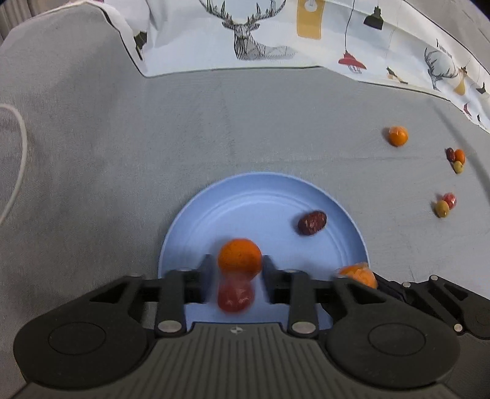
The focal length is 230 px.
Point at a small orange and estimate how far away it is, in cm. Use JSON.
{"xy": [398, 135], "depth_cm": 29.7}
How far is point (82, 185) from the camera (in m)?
0.175
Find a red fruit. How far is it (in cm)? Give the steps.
Location: (235, 290)
Endpoints: (217, 293), (254, 293)
Apparent size = 254 − 217 = 37 px
Real size ≈ 2.4 cm
Depth = focal length × real size ÷ apparent size = 230 × 2.4 ÷ 37 = 14.9 cm
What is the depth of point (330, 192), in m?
0.258
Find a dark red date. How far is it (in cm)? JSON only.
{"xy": [312, 222], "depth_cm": 21.7}
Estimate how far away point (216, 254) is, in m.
0.204
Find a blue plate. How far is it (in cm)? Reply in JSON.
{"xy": [261, 208], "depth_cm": 23.0}
